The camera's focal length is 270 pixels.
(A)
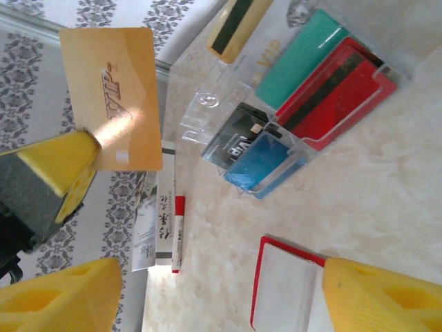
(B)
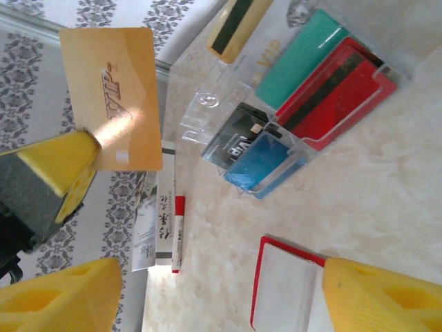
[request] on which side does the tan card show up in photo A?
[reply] left
